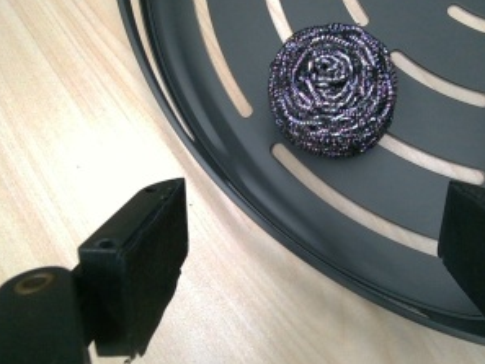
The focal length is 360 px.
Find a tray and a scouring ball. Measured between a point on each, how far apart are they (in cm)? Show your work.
Tray: pixel (458, 44), depth ~ 18.7 cm
Scouring ball: pixel (333, 88), depth ~ 15.0 cm
Gap across the image ~ 7.9 cm
Depth gap = 18.7 - 15.0 = 3.7 cm
Total distance = sqrt(gap across the image**2 + depth gap**2) = sqrt(7.9**2 + 3.7**2) = 8.7 cm
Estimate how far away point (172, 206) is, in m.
0.09
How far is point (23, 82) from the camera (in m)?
0.20
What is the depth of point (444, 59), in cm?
18.7
